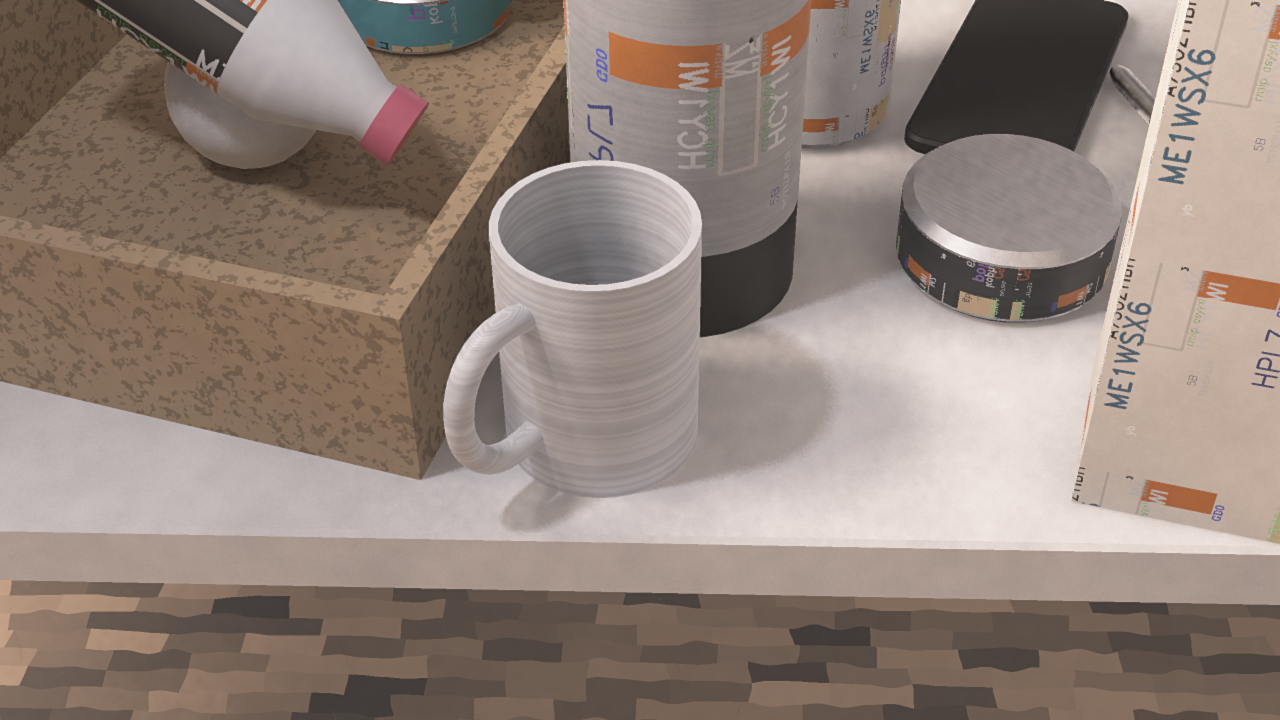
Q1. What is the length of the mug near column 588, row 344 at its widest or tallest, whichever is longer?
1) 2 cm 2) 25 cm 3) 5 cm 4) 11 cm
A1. 4

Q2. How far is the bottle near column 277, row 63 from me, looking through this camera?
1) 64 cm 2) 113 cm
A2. 1

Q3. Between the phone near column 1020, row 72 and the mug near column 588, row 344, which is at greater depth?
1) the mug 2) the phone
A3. 2

